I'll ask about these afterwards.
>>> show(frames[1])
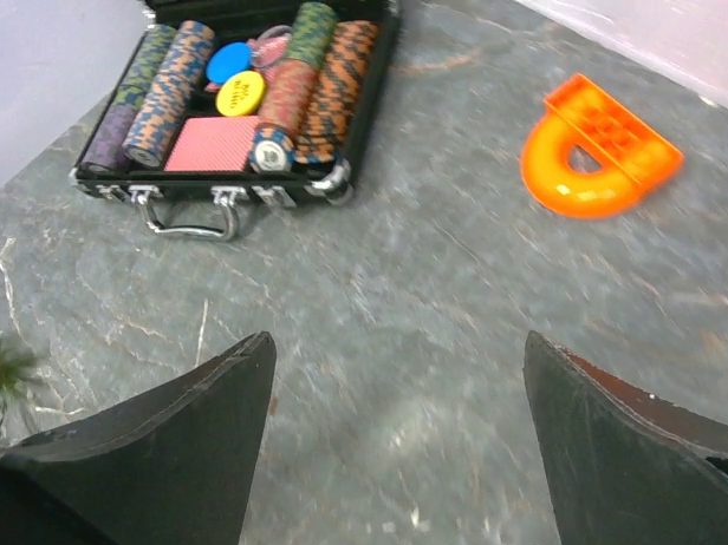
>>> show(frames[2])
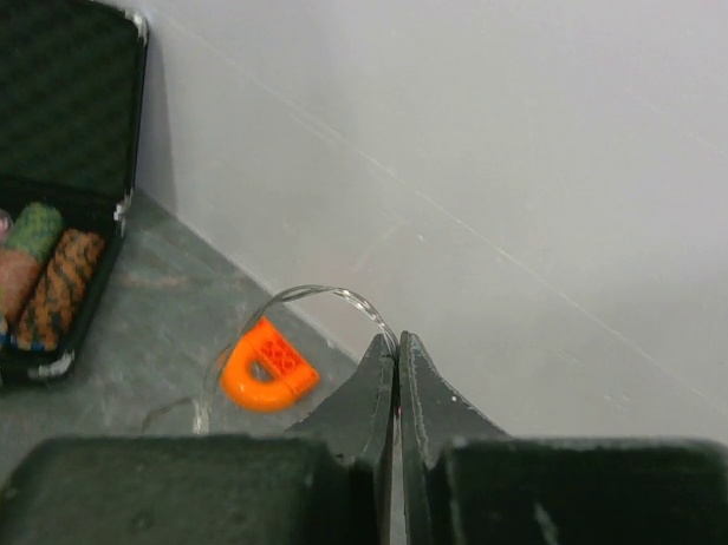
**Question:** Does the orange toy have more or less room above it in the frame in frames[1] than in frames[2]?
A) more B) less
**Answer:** B)

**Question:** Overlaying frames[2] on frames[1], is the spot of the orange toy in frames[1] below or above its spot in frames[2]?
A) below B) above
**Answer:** B)

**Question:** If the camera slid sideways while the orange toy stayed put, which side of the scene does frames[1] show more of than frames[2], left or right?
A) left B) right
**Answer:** A)

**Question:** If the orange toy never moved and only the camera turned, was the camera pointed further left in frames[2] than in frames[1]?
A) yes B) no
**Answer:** B)

